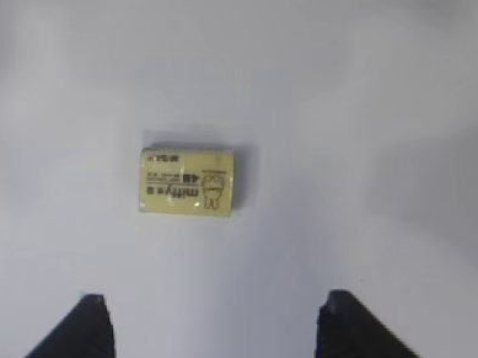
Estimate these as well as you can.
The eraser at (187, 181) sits 0.088 m from the gripper's fingertips.
